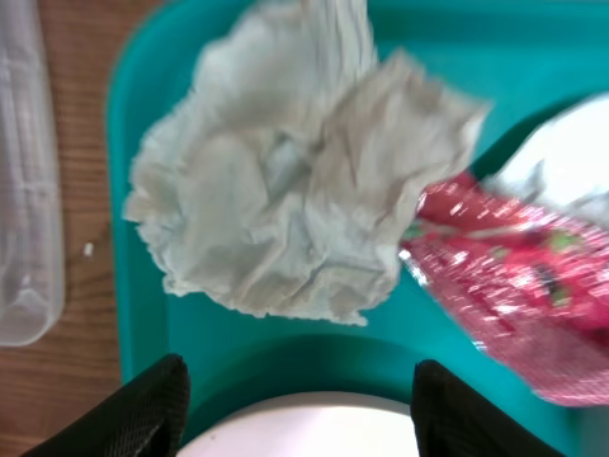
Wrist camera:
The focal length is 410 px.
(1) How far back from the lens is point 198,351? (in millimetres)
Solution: 188 millimetres
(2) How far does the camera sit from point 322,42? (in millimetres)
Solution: 131 millimetres
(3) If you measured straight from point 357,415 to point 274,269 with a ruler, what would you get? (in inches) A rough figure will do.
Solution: 3 inches
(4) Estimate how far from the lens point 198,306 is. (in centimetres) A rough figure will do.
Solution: 18 centimetres
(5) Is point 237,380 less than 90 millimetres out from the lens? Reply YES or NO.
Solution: NO
